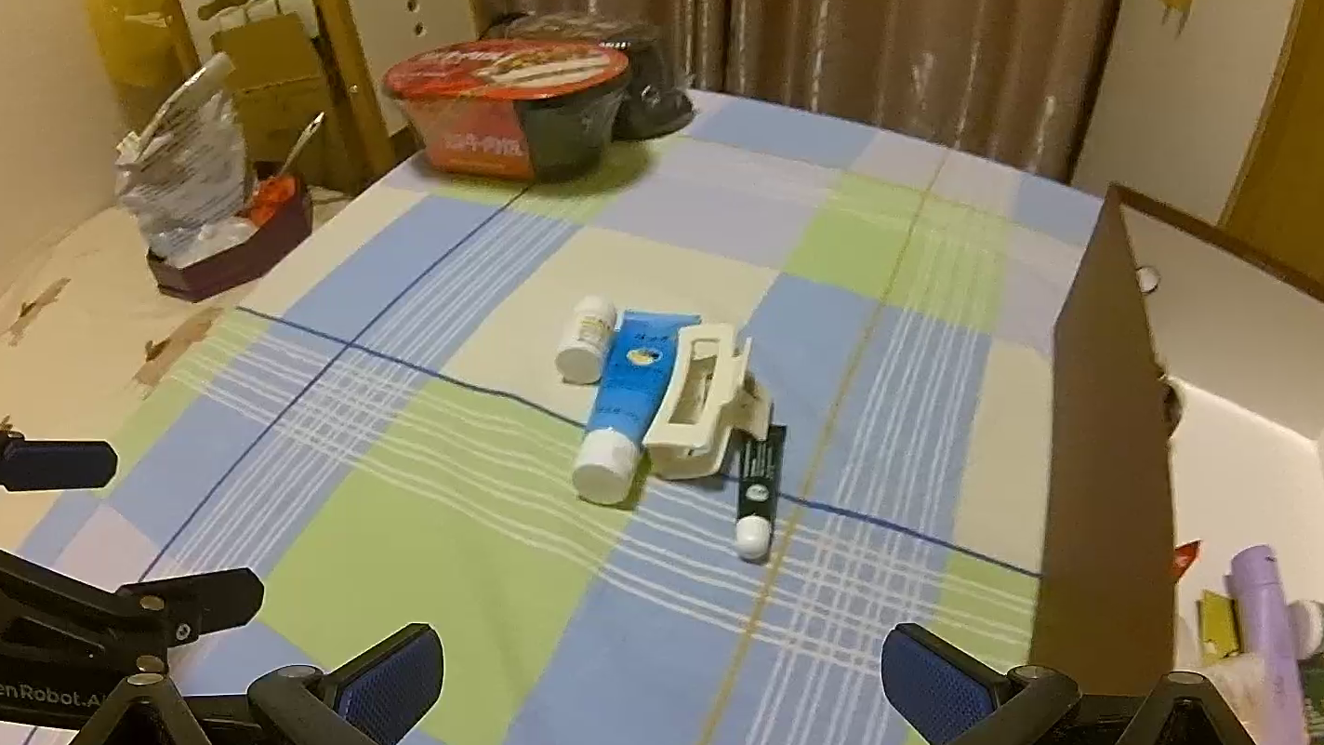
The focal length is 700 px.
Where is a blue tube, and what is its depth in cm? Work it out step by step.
Pixel: (645, 345)
Edges: (598, 389), (656, 413)
Apparent span = √((656 - 598)² + (413 - 389)²) = 63 px
Real span ≈ 3.1 cm
Distance = focal length · real span / apparent span = 700 · 3.1 / 63 = 34.4 cm
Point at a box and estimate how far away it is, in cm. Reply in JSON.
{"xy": [1239, 337], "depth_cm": 33.0}
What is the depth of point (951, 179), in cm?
54.0
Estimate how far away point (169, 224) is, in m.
0.91
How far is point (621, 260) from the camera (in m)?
0.45
